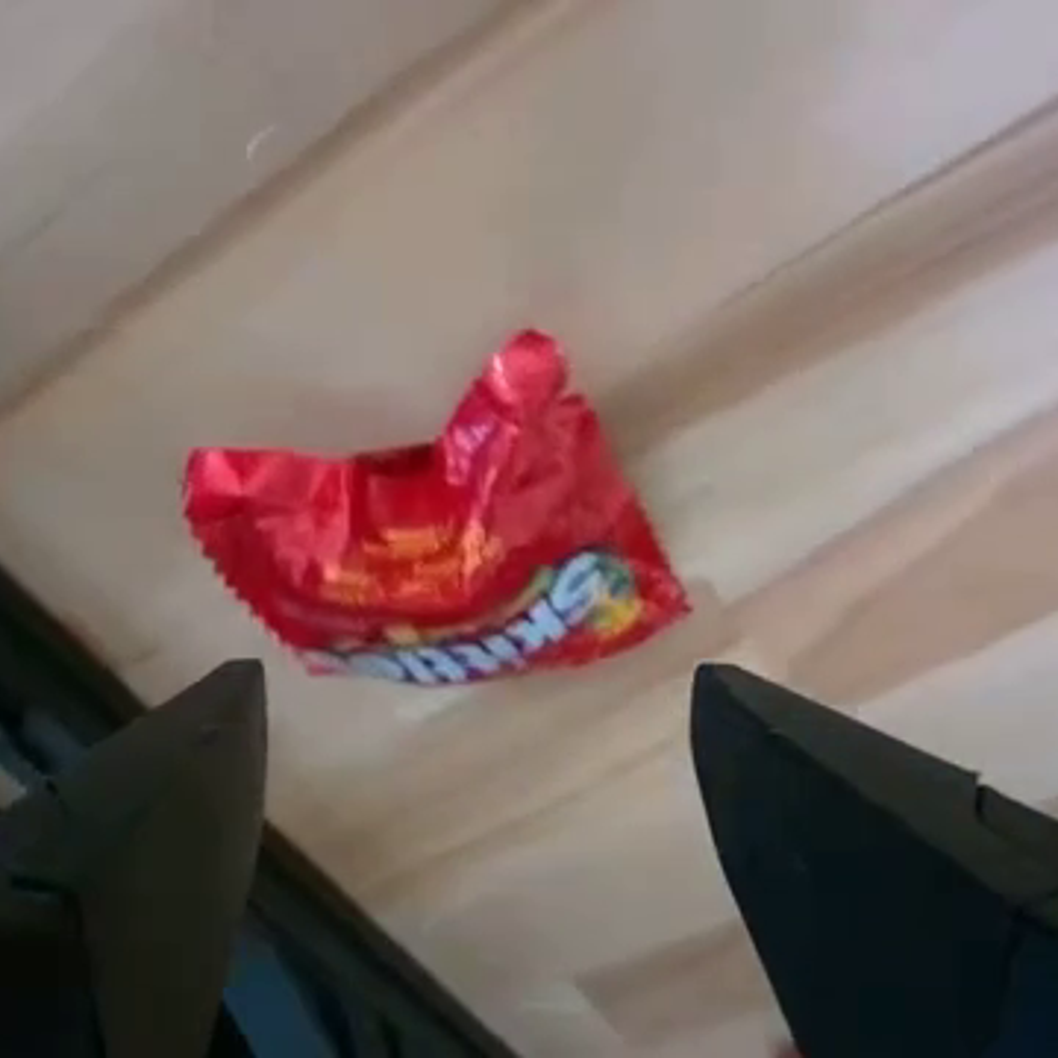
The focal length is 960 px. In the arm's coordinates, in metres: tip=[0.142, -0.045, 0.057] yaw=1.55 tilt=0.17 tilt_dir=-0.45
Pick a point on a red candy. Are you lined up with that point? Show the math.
Red candy: at (433, 545)
Spot straight below the gripper: (483, 520)
Error right in the image ~ -0.007 m
Error up in the image ~ -0.005 m
Image right, in the arm's axes = (cos(yaw), sin(yaw)) = (cos(1.55), sin(1.55)) = (0.021, 1.000)
Image up, in the arm's axes = (-sin(yaw), cos(yaw)) = (-1.000, 0.021)
Move = error right * image right + error up * image up = -0.007 * (0.021, 1.000) + (-0.005) * (-1.000, 0.021) = (0.005, -0.007) m
Target = tip + move = (0.142, -0.045) + (0.005, -0.007) = (0.147, -0.052) m
Distance to move = sqrt(0.005**2 + (-0.007)**2) = 0.009 m
Lined up (within 0.02 m)? 0.009 < 0.02, so yes
